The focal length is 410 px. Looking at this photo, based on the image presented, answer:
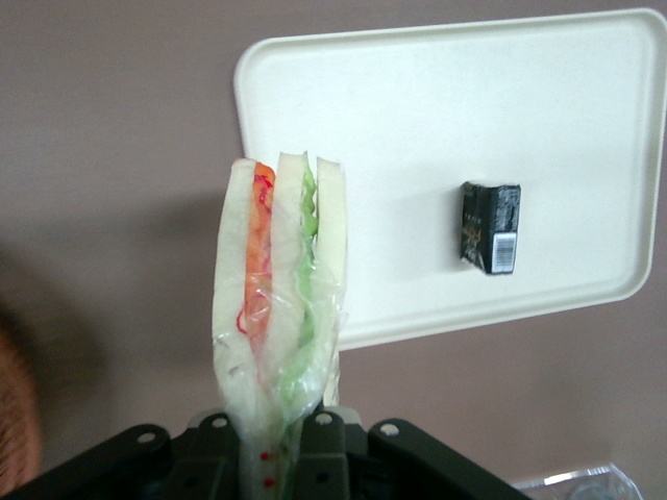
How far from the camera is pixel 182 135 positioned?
1.070 ft

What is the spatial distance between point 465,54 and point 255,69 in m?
0.176

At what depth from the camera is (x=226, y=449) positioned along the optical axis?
0.330 ft

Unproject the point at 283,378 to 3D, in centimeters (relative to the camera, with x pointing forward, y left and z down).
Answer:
(11.9, 1.6, 3.6)

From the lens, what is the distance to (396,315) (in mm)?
389

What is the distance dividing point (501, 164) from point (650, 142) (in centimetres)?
15.3

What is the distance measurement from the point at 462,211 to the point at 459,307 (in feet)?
0.311

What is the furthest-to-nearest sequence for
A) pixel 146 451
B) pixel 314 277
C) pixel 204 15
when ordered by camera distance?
pixel 204 15 > pixel 314 277 > pixel 146 451

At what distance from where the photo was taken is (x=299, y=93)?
329 mm

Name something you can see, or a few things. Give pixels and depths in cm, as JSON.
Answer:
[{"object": "packet", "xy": [490, 227], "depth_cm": 32.2}, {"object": "wrapped sandwich", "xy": [276, 301], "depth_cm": 12.9}, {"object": "tray", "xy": [418, 115], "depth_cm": 34.7}]

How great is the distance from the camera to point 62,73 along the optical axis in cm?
30.4

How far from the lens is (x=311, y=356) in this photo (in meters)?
0.124

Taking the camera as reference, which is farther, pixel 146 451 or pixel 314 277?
pixel 314 277

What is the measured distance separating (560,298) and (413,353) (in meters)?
0.161

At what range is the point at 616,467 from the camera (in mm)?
475

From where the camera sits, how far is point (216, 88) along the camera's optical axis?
1.054ft

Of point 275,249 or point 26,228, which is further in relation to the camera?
point 26,228

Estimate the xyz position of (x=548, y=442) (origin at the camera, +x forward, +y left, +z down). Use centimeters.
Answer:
(45.4, -24.0, 21.2)
